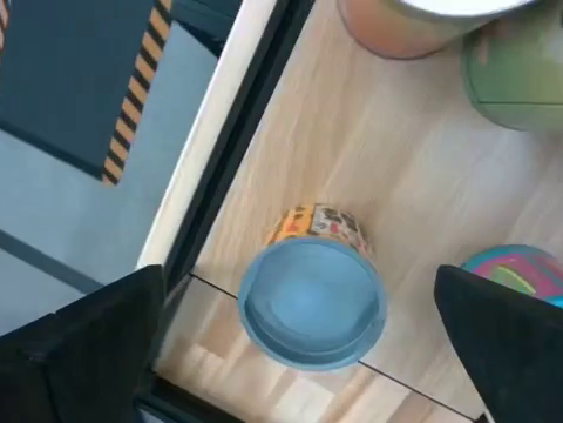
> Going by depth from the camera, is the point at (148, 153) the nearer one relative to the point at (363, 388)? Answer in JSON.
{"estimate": false}
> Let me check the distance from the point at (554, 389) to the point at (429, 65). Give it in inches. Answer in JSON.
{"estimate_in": 6.0}
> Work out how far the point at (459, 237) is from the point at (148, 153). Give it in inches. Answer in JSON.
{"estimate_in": 42.5}
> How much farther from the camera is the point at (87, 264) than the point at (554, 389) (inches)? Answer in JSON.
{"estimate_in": 48.1}
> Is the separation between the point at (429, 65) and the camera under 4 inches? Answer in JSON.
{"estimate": false}
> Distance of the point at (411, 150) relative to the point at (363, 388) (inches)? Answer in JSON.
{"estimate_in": 7.5}
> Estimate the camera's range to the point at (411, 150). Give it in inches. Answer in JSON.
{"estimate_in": 7.6}
